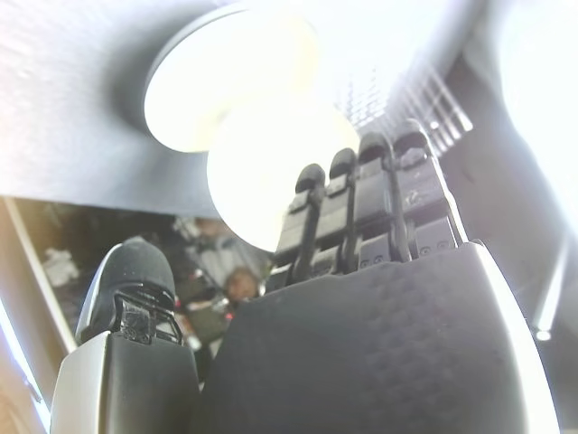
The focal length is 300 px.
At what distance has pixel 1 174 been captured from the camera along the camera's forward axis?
0.26 metres

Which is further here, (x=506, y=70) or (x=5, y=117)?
(x=506, y=70)

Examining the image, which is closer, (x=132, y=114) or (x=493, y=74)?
(x=132, y=114)

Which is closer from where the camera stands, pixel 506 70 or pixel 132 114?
pixel 132 114

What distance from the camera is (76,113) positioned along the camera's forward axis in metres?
0.25

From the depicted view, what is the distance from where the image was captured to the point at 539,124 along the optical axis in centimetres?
53.8

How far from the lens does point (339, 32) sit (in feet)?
1.12

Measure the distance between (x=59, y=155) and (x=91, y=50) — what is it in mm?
126

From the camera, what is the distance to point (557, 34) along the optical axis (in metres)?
0.40

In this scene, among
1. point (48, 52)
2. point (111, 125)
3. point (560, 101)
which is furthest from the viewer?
point (560, 101)

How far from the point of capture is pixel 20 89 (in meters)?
0.21

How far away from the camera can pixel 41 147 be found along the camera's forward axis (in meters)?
0.26

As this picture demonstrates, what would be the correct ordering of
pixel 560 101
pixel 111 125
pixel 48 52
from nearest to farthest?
1. pixel 48 52
2. pixel 111 125
3. pixel 560 101

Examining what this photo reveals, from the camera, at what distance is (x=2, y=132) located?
0.23 meters

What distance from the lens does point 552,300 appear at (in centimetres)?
59.2

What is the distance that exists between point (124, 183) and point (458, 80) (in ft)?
2.30

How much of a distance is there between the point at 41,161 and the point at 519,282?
0.83m

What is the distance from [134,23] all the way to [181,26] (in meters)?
0.04

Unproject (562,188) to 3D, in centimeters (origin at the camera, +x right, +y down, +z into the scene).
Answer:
(51.0, -8.6, 59.2)

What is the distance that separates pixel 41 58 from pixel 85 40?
31 mm

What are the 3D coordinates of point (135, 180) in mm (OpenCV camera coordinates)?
(-232, -67, 395)

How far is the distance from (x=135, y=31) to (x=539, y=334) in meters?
0.78

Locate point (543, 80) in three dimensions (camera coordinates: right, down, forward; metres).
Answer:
(0.379, -0.244, 0.472)
